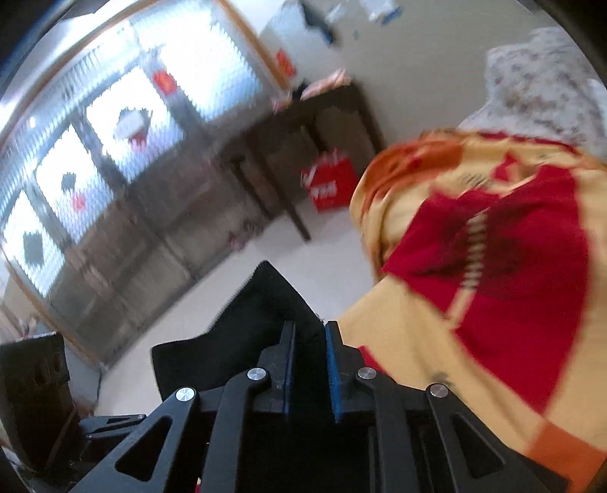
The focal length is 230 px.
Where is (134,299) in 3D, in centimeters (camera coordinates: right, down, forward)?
(-158.4, 28.3, 174.0)

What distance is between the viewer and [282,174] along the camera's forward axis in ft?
6.612

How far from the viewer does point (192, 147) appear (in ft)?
5.178

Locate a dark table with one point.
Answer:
[303, 125]

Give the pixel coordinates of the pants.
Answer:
(262, 303)

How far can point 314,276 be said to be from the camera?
1207 mm

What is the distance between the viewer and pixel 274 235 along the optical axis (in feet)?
5.917

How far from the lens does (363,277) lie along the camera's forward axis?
1.033 metres

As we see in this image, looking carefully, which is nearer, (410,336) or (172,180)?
(410,336)

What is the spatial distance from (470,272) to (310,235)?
1.376m

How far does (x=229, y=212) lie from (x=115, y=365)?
206.6cm

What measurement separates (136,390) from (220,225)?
1592 millimetres

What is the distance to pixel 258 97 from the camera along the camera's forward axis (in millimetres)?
1632

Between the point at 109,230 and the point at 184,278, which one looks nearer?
the point at 109,230

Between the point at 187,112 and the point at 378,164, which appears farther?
the point at 187,112

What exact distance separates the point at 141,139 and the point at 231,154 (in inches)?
33.44

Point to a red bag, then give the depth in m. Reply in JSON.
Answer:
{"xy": [330, 186], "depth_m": 1.467}

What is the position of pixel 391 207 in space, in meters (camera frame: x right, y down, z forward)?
(0.141, -0.101, 0.355)

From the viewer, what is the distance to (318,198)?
1.595m

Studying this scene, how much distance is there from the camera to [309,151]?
6.700ft
